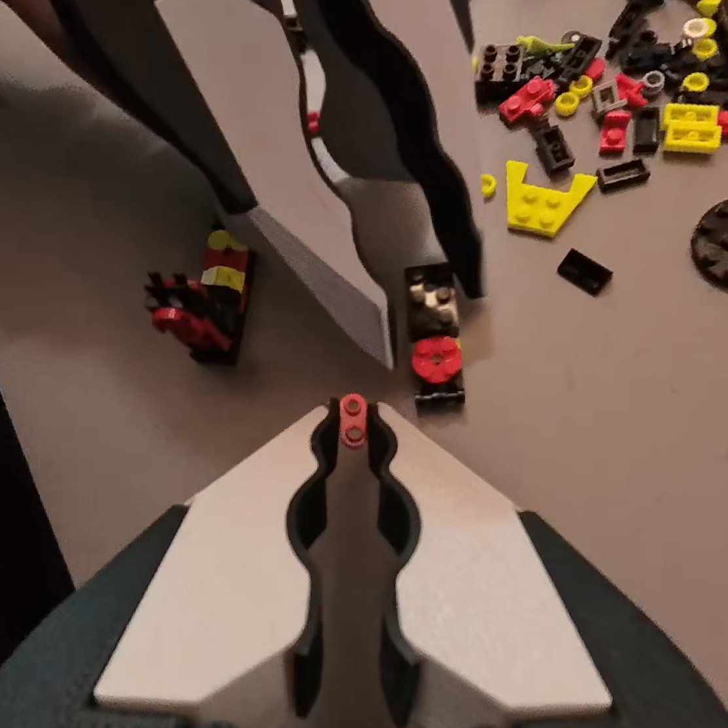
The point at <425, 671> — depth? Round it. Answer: About 6 cm.
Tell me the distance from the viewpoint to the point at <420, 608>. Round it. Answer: 7 cm from the camera.
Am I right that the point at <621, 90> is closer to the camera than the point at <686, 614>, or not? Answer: no
